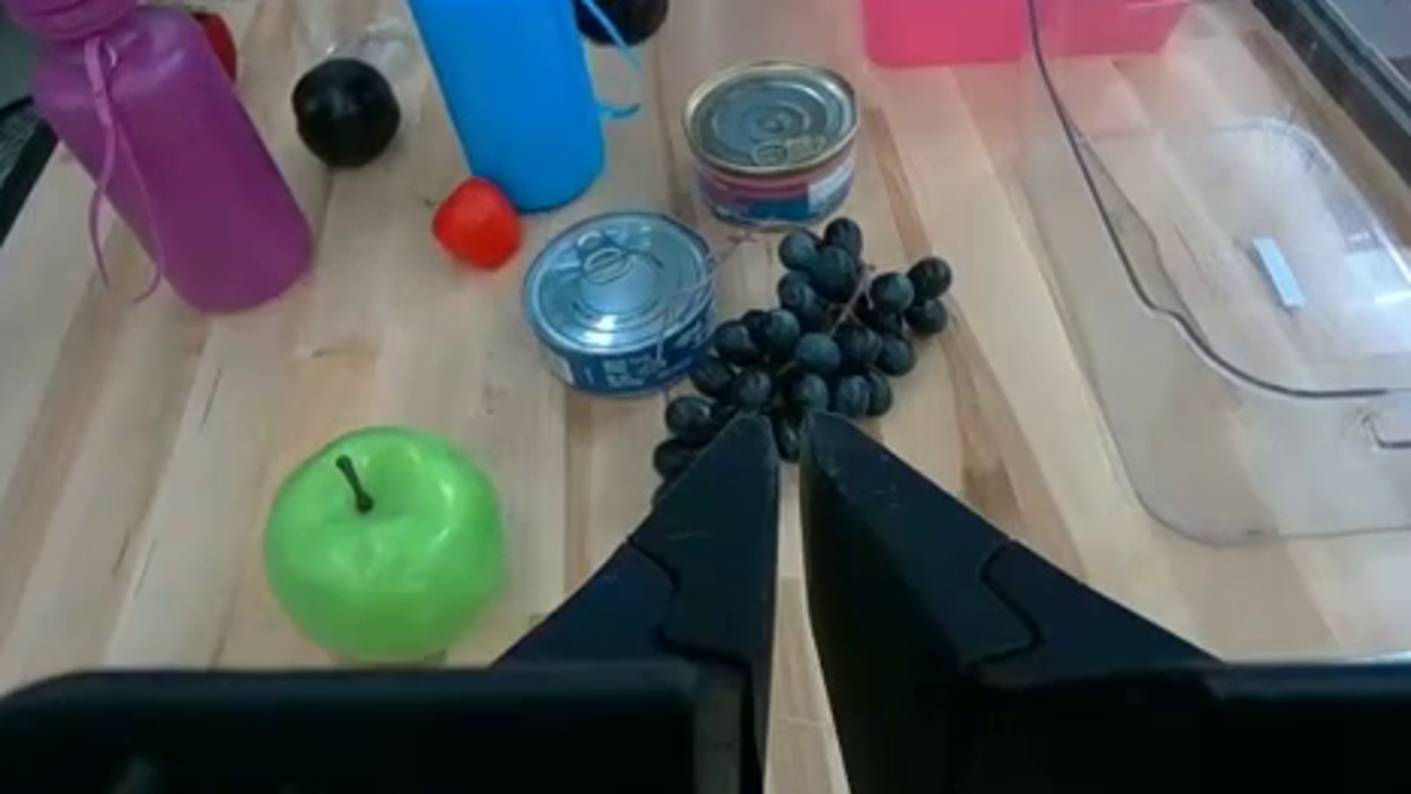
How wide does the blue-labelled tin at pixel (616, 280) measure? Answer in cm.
8.0 cm
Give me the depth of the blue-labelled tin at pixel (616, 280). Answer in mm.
434 mm
